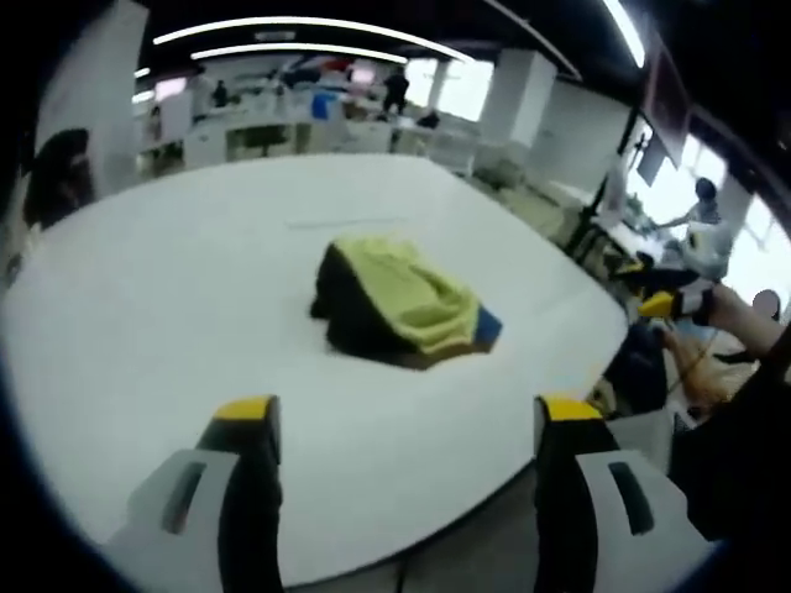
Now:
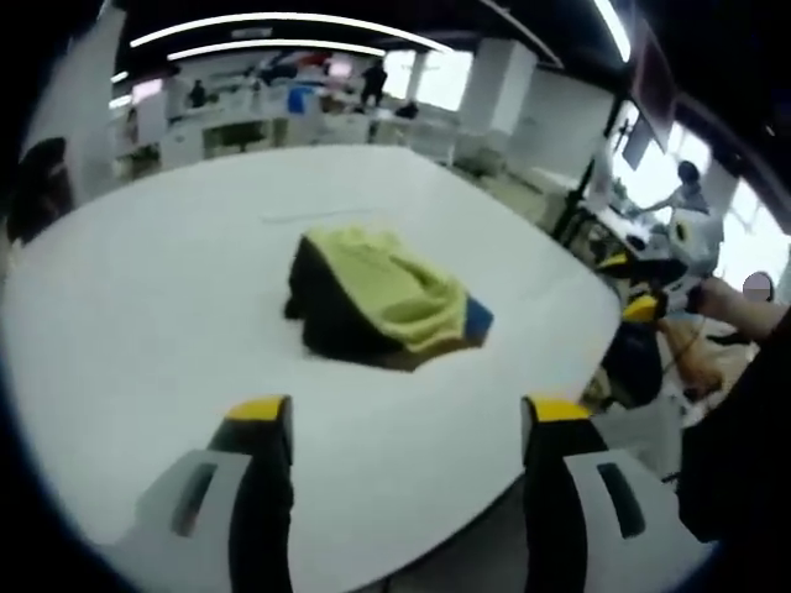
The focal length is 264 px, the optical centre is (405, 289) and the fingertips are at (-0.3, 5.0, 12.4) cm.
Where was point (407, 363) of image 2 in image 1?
[420, 364]
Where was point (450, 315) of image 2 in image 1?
[461, 322]
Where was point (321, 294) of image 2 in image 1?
[347, 297]
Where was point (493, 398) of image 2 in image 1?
[500, 400]
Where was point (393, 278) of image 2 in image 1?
[412, 286]
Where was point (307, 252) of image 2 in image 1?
[334, 258]
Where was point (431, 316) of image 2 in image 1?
[444, 322]
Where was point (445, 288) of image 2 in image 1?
[459, 297]
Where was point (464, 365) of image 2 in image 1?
[472, 368]
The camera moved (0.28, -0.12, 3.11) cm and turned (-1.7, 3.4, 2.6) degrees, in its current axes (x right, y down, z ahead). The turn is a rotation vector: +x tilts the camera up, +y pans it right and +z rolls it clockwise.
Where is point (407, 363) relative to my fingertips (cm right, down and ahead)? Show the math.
Match in image 1: (420, 364)
Lens distortion: small
Corrected for the turn = (420, 364) rotated by (1.7, -3.4, -2.6) degrees = (407, 355)
Disparity in y = 355 − 363 = -8 px, too small to triangulate
Depth by eye ≈ 31.3 cm
Right of the camera ≈ 0.2 cm
Down from the camera ≈ 9.1 cm
From the fingertips = (right, down, depth) − fingertips = (0.2, 9.1, 31.3) − (-0.3, 5.0, 12.4) = (0.5, 4.1, 18.9) cm
Would the fingertips close on that exact spot? no
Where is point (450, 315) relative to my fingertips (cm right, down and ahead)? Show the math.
Match in image 1: (461, 322)
Lens distortion: small
Corrected for the turn = (461, 322) rotated by (1.7, -3.4, -2.6) degrees = (446, 312)
Disparity in x = 446 − 450 = -4 px, too small to triangulate
Depth by eye ≈ 37.1 cm
Right of the camera ≈ 6.4 cm
Down from the camera ≈ 3.8 cm
From the fingertips = (right, down, depth) − fingertips = (6.4, 3.8, 37.1) − (-0.3, 5.0, 12.4) = (6.7, -1.2, 24.7) cm
Would the fingertips close on that exact spot? no
